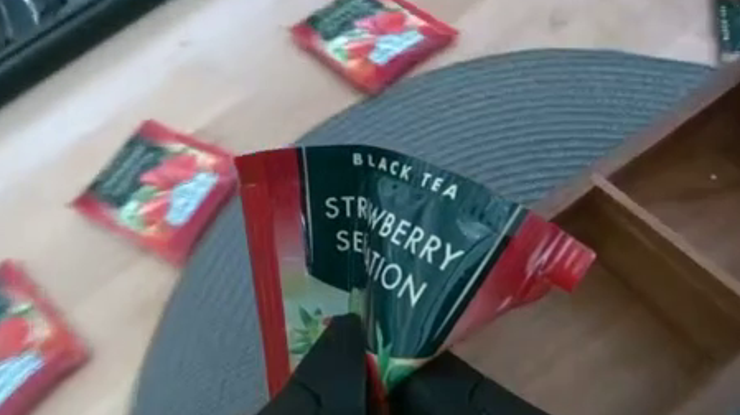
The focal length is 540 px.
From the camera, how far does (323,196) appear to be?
105 millimetres

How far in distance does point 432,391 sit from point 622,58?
0.265 metres

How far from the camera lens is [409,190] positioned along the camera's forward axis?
9.6cm

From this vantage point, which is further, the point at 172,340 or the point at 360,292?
the point at 172,340

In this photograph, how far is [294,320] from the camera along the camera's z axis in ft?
0.350

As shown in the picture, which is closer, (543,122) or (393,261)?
(393,261)

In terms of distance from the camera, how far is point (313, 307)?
10.5 cm

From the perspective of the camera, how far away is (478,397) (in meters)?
0.068

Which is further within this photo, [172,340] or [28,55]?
[28,55]

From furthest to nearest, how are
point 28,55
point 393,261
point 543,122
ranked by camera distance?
point 28,55
point 543,122
point 393,261

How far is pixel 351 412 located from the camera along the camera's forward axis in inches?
2.52

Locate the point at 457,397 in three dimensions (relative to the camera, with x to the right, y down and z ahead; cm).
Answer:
(1.1, 2.4, 6.8)

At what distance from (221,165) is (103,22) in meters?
0.148

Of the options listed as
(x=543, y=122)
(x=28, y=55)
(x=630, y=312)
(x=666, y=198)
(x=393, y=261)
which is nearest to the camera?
(x=393, y=261)

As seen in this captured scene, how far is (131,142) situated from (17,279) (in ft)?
0.301

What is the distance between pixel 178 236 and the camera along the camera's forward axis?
0.813 ft

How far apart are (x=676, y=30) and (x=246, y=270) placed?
0.249 m

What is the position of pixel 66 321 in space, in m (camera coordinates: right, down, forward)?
(-0.141, 0.053, 0.231)

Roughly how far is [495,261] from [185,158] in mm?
223

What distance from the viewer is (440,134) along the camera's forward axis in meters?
0.270

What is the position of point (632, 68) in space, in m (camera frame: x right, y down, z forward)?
(0.129, -0.068, 0.282)

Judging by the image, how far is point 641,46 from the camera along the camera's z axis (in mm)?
291
